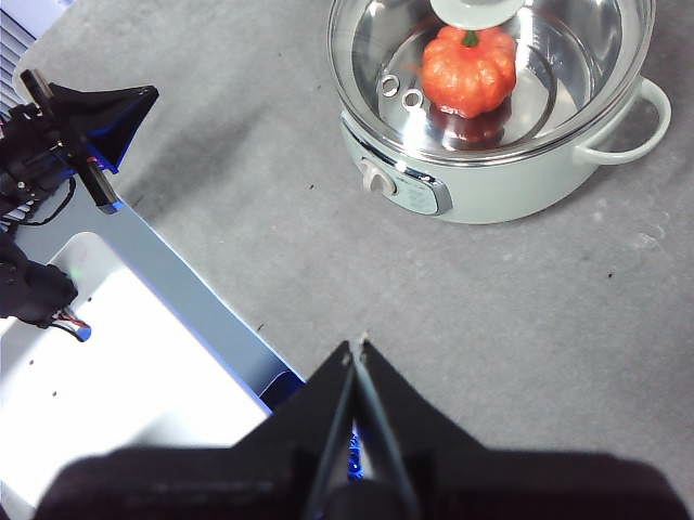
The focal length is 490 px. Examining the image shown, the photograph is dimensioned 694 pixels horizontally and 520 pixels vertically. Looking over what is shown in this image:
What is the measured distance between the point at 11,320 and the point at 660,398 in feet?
2.23

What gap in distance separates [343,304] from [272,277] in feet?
0.27

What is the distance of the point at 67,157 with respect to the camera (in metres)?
0.43

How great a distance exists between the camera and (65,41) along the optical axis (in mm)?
684

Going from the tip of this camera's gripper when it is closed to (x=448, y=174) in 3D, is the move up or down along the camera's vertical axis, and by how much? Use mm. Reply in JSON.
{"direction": "up", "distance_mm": 88}

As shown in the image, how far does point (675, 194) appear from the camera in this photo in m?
0.44

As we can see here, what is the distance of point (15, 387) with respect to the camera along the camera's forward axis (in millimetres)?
553

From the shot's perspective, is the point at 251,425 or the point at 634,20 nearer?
the point at 634,20

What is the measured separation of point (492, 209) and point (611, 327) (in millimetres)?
143

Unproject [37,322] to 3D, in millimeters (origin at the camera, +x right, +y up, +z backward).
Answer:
(-357, -72, -551)

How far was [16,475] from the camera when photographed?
1.709 ft

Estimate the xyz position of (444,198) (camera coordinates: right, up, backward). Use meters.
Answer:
(0.071, 0.048, -0.394)

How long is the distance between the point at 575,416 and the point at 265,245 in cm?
33.3

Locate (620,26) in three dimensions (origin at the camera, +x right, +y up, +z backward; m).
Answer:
(0.192, 0.169, -0.356)

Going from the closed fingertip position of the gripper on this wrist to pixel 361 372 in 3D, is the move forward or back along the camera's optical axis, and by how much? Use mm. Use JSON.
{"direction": "back", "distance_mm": 24}

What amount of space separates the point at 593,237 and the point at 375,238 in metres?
0.20

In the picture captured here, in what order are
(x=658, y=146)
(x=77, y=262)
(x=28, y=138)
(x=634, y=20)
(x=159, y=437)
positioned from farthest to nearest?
(x=77, y=262) → (x=159, y=437) → (x=658, y=146) → (x=28, y=138) → (x=634, y=20)

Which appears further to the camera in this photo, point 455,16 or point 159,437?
point 159,437

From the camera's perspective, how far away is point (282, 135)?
0.55 m

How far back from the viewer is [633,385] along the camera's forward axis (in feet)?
1.31

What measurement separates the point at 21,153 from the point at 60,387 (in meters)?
0.27

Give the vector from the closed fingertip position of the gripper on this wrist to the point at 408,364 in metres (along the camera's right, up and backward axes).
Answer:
(0.048, -0.072, -0.316)

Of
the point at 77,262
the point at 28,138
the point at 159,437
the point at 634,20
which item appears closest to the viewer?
the point at 634,20

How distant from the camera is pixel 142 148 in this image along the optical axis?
0.59 metres

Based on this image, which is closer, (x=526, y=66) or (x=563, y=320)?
(x=563, y=320)

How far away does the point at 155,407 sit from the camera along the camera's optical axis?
50.8cm

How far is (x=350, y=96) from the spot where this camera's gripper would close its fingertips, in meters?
0.30
